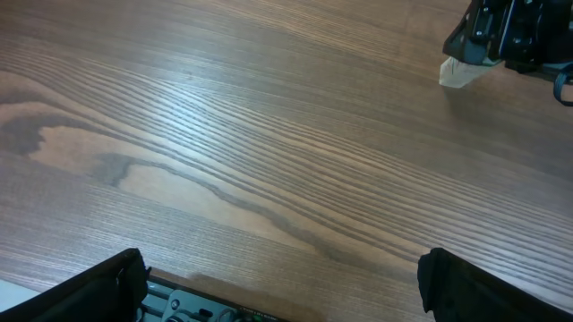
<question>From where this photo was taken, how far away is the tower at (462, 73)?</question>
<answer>34.4 cm</answer>
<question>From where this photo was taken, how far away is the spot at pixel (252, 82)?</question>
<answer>38.7 cm</answer>
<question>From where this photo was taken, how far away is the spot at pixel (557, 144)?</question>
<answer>38.1 cm</answer>
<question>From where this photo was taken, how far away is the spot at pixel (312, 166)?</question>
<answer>37.0 cm</answer>
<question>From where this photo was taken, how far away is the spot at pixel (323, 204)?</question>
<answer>36.3 cm</answer>
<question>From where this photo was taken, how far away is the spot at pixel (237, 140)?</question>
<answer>37.4 cm</answer>
